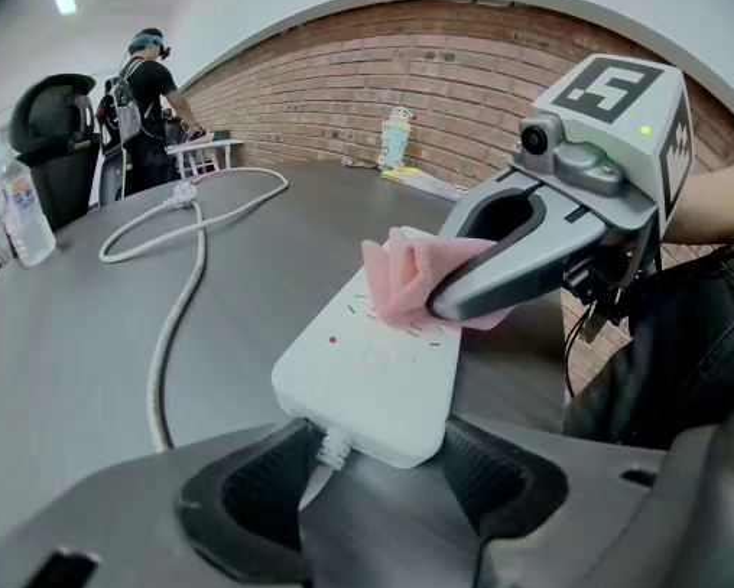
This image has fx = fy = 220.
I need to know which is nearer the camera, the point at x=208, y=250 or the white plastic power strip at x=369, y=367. Pretty sure it's the white plastic power strip at x=369, y=367.
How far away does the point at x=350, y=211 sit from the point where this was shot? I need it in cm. Depth: 34.7 centimeters.
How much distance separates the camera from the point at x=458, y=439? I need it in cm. About 6.8 centimeters.
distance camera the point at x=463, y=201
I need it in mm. Approximately 147 millimeters.
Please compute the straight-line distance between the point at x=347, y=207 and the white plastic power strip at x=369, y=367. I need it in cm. Straight line: 31.8 centimeters.
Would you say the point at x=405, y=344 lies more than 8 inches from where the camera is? no
